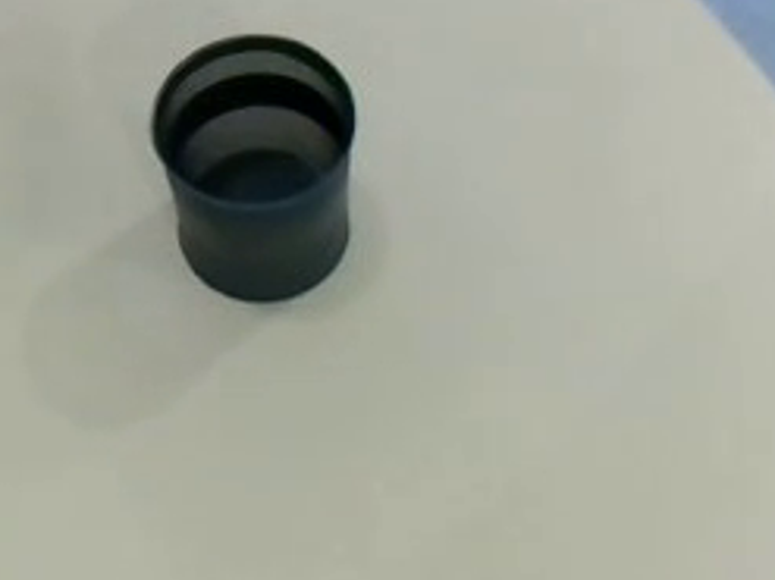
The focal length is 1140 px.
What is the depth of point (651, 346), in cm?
50.8
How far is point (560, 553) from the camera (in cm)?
47.8
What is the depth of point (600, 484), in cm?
48.7
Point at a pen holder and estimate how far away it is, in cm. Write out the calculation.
Position in the image: (252, 126)
Edges: (252, 36), (252, 299)
Apparent size = 299 - 36 = 263 px
Physical size ~ 12.0 cm
Distance = focal length * physical size / apparent size = 1140 * 12.0 / 263 = 52.0 cm
